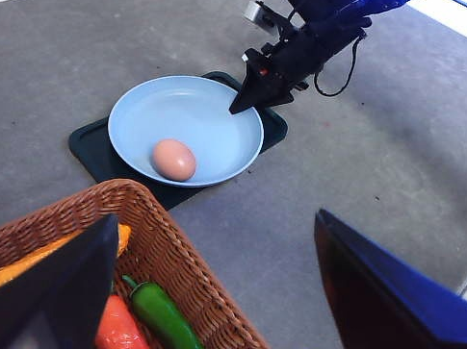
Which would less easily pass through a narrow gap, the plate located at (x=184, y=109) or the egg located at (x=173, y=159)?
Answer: The plate
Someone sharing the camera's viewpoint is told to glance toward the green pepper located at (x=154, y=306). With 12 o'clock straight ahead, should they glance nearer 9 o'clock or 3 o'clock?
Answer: 9 o'clock
